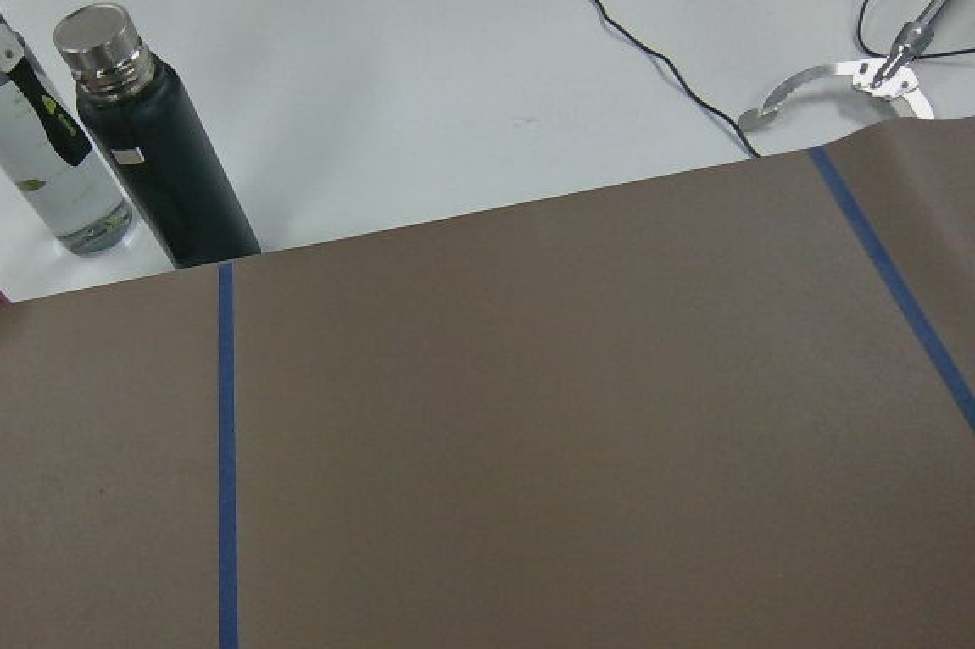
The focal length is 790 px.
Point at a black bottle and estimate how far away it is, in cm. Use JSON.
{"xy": [136, 110], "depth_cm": 50.7}
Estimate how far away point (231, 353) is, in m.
0.49
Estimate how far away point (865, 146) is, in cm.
51.1
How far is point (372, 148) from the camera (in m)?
0.72
